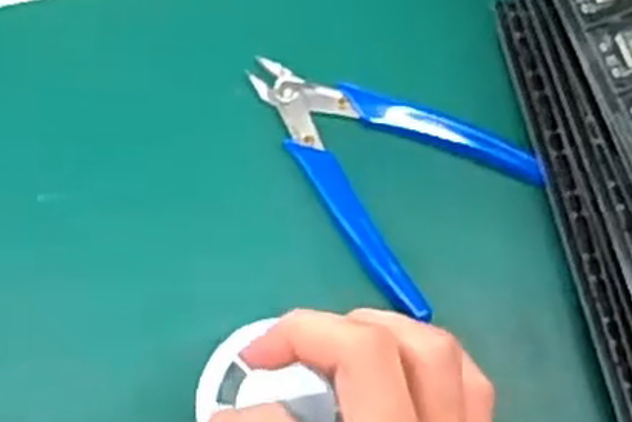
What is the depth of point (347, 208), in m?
0.393
